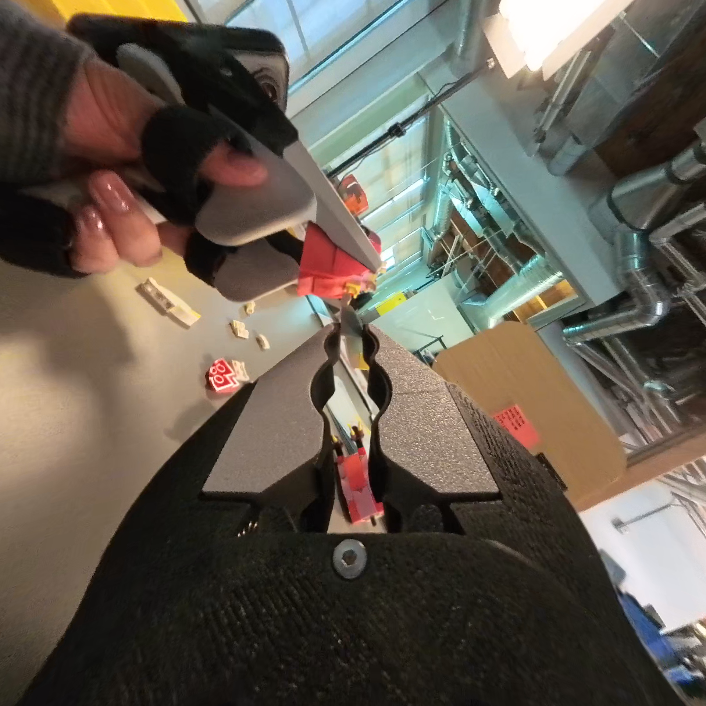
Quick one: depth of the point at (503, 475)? Around 2.7 inches.
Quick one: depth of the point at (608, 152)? Around 107.8 inches.
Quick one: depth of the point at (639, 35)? Around 63.3 inches.
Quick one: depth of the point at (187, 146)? Around 4.4 inches.
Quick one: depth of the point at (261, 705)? Around 1.4 inches.
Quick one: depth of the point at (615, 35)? Around 67.2 inches.
